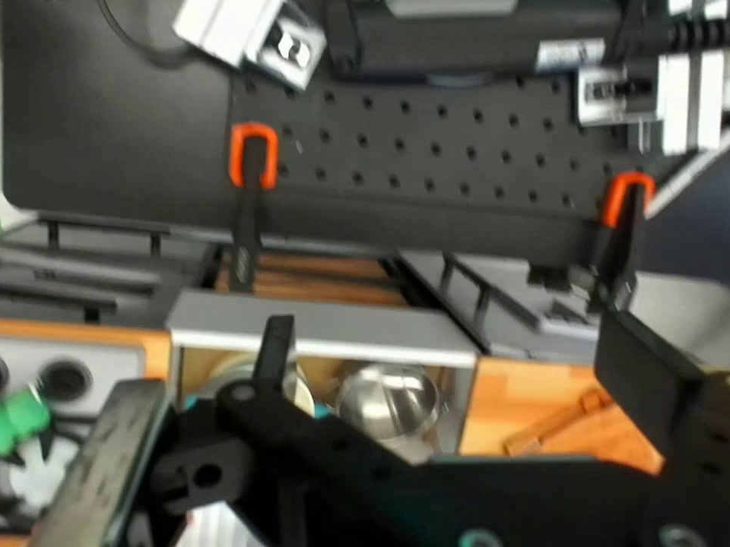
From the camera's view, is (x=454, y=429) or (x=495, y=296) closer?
(x=454, y=429)

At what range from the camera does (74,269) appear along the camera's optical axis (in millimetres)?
769

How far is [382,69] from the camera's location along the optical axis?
344 mm

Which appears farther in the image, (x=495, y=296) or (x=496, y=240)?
(x=495, y=296)

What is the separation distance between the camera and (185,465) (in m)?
0.100

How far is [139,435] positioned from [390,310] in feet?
2.222

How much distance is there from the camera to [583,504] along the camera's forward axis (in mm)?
83

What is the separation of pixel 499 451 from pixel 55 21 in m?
0.580

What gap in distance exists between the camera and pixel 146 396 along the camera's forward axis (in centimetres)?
11.1

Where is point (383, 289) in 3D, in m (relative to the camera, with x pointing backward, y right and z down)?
(-0.958, 0.032, 0.027)

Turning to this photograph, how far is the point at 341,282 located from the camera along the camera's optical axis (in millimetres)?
946

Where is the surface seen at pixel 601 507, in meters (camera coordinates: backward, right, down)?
(-0.082, 0.035, 0.034)

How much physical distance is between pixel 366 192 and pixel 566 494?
33.0cm

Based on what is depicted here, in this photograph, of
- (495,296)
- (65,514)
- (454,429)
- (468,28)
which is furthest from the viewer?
(495,296)

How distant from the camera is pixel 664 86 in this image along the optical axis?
0.363m

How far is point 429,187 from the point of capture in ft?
1.350

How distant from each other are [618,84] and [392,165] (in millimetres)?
163

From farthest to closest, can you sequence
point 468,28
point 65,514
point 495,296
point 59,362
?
1. point 495,296
2. point 59,362
3. point 468,28
4. point 65,514

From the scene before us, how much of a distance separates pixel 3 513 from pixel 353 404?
37.0cm

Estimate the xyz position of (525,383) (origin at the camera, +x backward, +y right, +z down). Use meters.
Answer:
(-0.617, 0.176, 0.121)

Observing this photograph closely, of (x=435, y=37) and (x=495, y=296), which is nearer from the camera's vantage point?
(x=435, y=37)

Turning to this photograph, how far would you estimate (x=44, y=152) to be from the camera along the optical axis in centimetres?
37.2

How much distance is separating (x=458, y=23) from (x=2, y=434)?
50.2 cm
